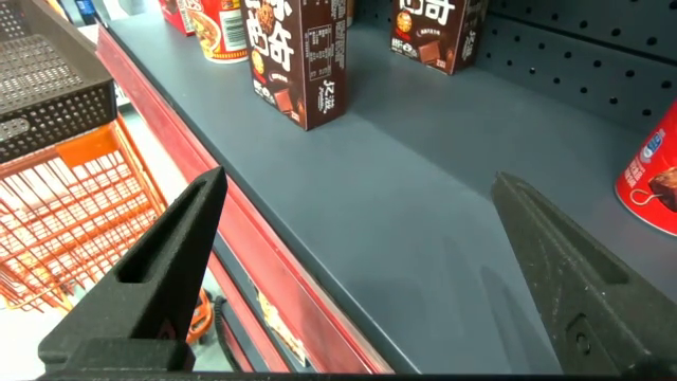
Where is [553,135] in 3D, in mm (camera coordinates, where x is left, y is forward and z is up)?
(-195, 311, 49)

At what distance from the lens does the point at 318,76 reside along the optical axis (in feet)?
0.961

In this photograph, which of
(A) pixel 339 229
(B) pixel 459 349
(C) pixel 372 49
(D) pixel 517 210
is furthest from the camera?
(C) pixel 372 49

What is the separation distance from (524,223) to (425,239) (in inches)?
5.16

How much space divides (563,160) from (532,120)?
0.059 meters

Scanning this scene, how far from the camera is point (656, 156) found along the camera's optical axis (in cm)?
21.7

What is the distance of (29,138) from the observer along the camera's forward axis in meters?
0.474

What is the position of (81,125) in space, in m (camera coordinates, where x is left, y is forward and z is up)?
(0.390, 0.521, 0.098)

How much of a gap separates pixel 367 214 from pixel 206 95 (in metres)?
0.226

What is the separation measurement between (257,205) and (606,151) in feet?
0.970

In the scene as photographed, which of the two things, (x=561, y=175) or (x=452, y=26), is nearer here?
(x=561, y=175)

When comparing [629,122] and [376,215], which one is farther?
[629,122]

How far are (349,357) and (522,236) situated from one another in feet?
0.416

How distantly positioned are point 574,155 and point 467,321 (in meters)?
0.192

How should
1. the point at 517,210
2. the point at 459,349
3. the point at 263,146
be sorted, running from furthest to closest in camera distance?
the point at 263,146 > the point at 459,349 > the point at 517,210

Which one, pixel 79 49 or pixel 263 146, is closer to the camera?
pixel 263 146

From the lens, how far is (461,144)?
0.303 meters

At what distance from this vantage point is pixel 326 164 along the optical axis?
0.935 feet

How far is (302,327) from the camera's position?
225mm

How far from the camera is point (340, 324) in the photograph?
0.626 feet

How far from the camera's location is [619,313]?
0.226ft

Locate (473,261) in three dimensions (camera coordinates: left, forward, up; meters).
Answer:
(-0.086, 0.219, -0.046)

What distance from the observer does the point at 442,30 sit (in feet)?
1.205
